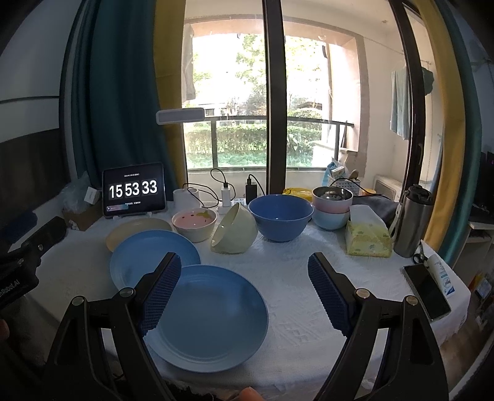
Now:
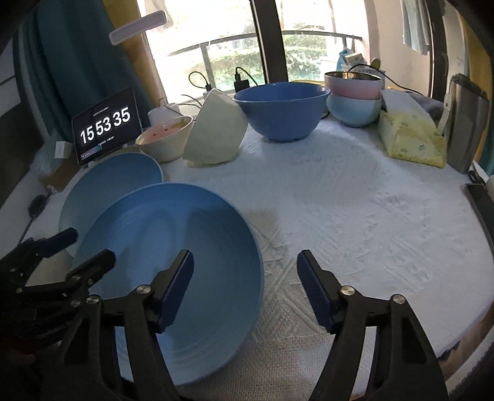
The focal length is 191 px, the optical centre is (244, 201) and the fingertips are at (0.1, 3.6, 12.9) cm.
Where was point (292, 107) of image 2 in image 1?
[288, 225]
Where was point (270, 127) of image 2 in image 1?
[271, 233]
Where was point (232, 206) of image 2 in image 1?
[251, 284]
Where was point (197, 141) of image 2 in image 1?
[227, 240]
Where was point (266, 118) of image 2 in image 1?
[270, 228]
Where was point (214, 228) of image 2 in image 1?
[239, 294]
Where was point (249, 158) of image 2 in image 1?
[254, 252]
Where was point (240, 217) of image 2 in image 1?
[255, 289]
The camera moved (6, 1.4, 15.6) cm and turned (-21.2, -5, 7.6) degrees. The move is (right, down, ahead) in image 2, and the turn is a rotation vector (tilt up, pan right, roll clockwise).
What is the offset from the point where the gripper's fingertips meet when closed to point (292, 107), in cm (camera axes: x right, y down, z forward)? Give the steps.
Match in image 1: (288, 225)
Lens distortion: too large to triangulate
Depth ≈ 22.7 cm
Right of the camera ≈ 6.4 cm
Down from the camera ≈ -12.6 cm
From the fingertips = (right, down, depth) − fingertips = (6.4, -12.6, 22.7) − (0.1, 3.6, 12.9) = (6.3, -16.2, 9.8) cm
Between the fingers? no
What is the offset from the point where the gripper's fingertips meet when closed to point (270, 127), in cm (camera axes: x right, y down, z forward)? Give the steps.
Match in image 1: (271, 233)
Lens distortion: too large to triangulate
Depth ≈ 27.1 cm
Right of the camera ≈ 3.9 cm
Down from the camera ≈ -11.2 cm
From the fingertips = (right, down, depth) − fingertips = (3.9, -11.2, 27.1) − (0.1, 3.6, 12.9) = (3.8, -14.8, 14.2) cm
Between the fingers? no
